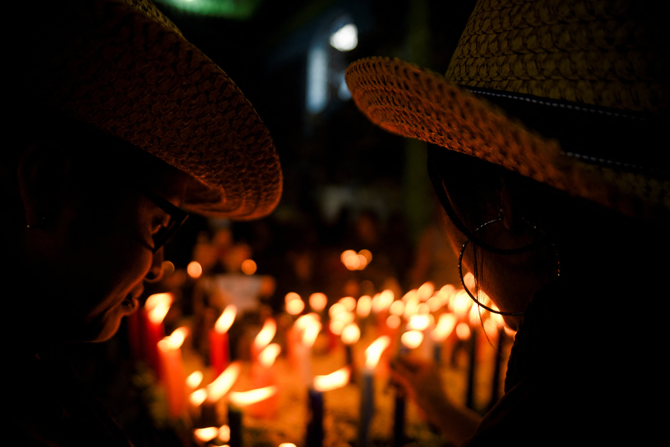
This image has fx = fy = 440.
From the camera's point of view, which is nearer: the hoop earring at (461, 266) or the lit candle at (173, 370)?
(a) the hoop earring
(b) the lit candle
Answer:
(a)
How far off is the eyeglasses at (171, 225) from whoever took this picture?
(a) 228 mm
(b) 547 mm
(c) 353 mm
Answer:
(c)
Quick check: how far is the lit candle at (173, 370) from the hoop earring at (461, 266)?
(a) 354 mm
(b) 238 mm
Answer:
(a)
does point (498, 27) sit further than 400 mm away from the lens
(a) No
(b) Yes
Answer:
(a)
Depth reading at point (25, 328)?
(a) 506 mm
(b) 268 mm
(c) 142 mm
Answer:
(b)
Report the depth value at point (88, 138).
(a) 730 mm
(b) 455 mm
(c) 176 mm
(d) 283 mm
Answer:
(d)
